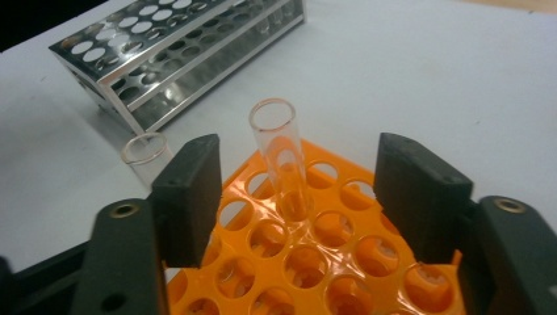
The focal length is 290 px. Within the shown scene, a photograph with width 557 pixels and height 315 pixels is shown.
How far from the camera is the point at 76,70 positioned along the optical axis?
0.760ft

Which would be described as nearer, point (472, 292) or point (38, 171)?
point (472, 292)

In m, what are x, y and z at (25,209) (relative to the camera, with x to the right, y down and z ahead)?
(-0.211, 0.043, 0.237)

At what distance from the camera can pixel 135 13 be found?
27.0cm

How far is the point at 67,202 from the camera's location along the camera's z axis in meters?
0.235

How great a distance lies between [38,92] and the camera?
352 mm

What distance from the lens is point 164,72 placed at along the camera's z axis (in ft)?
0.815

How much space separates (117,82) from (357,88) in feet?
0.675

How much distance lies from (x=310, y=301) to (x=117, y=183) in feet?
0.645

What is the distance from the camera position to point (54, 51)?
249 mm

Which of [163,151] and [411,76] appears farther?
[411,76]

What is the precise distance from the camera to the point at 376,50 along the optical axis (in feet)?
0.978

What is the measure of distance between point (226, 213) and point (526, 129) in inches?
8.83

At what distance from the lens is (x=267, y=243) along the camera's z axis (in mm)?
138

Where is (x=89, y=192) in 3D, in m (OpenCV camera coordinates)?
(-0.157, 0.029, 0.238)

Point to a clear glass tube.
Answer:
(281, 158)

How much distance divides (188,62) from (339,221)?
0.202 m

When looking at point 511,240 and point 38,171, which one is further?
point 38,171
